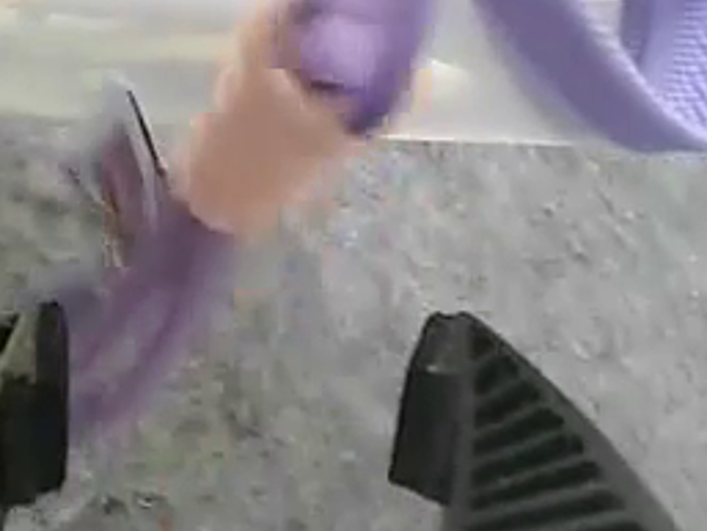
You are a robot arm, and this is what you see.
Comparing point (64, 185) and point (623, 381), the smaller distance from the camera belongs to point (64, 185).
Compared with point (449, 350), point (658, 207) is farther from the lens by 26.2cm.
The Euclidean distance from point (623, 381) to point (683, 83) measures 19.5cm.
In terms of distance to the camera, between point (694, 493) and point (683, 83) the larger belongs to point (694, 493).
